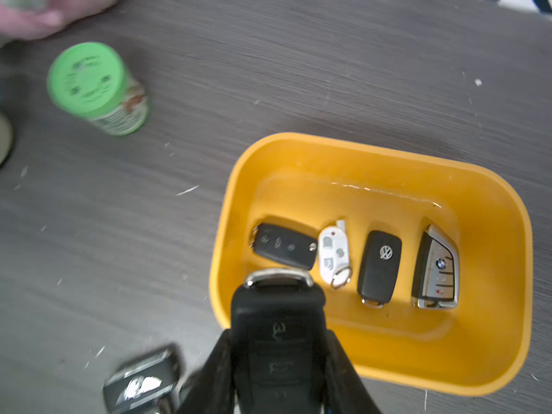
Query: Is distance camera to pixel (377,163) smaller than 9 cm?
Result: Nope.
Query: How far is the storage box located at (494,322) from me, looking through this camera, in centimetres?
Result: 18 cm.
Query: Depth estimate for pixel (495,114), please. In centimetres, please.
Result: 25 cm.
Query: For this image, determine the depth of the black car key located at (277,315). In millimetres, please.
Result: 74 mm.
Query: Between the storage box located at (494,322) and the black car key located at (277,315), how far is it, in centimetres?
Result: 22 cm.
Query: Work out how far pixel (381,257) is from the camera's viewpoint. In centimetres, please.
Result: 21 cm.
